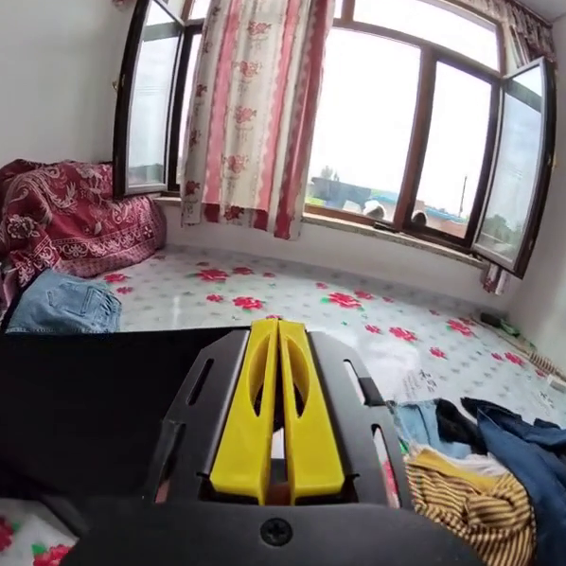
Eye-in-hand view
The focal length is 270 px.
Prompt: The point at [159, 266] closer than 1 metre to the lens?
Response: no

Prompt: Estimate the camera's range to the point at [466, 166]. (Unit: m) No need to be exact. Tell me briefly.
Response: Approximately 1.8 metres.

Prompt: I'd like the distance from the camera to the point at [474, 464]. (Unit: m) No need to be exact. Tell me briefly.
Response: Roughly 0.5 metres from the viewpoint.

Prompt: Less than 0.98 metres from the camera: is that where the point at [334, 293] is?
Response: no

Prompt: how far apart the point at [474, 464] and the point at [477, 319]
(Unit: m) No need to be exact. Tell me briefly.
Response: Close to 1.7 metres.

